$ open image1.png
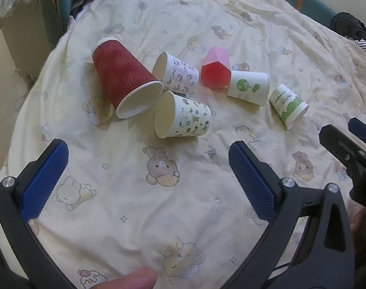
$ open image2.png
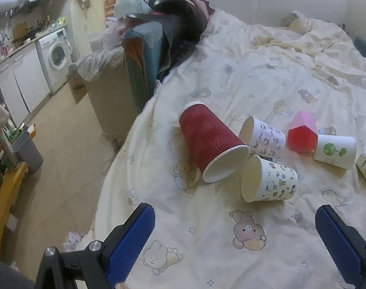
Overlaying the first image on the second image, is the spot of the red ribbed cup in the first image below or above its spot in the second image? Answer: above
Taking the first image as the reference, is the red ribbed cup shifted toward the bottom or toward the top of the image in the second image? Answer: toward the bottom
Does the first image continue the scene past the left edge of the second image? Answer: no
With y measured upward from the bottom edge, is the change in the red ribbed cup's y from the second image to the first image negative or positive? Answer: positive
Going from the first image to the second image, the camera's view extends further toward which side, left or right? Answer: left
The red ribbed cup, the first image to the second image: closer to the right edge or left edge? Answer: right edge
